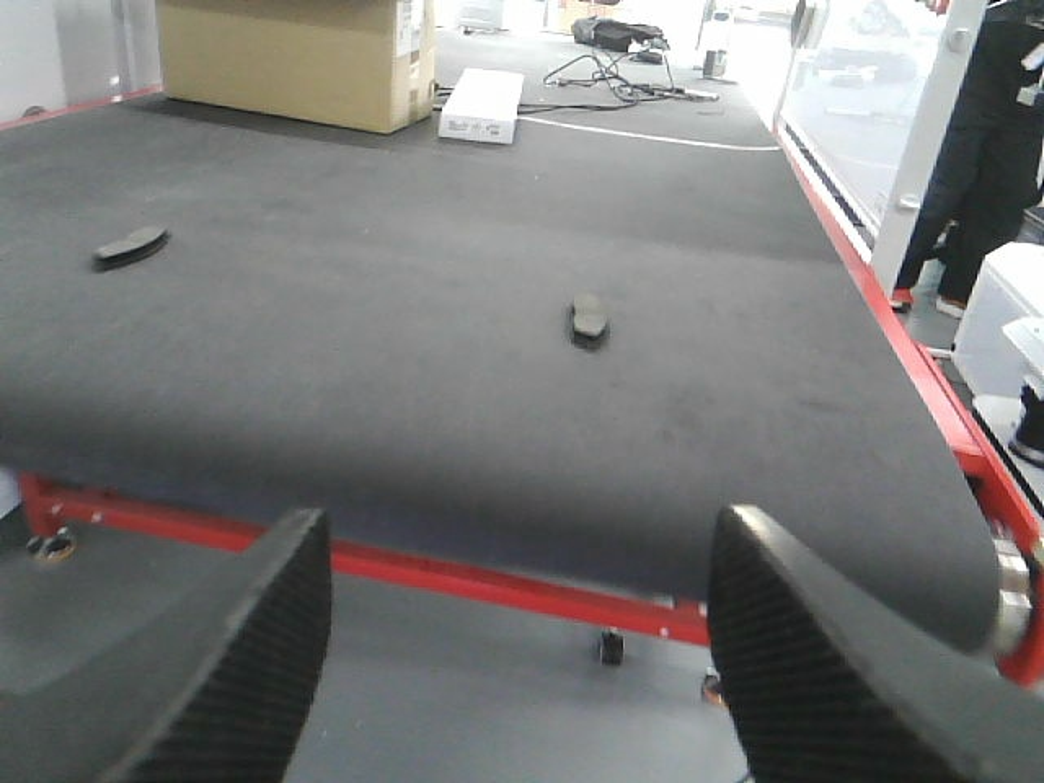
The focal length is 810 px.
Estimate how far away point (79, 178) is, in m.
1.062
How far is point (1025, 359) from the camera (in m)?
1.603
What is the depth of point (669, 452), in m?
0.623
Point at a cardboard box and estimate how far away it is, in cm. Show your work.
Pixel: (349, 64)
Edge pixels: (163, 66), (433, 66)
Span in pixels = 433 - 163 = 270 px
True span: about 49.8 cm
Depth = focal length * true span / span in pixels = 810 * 49.8 / 270 = 149.4 cm
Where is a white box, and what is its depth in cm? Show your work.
Pixel: (480, 113)
Edge pixels: (448, 101), (516, 109)
Span in pixels = sqrt((516 - 448)^2 + (109 - 101)^2) = 68 px
True span: about 13.3 cm
Depth = focal length * true span / span in pixels = 810 * 13.3 / 68 = 158.4 cm
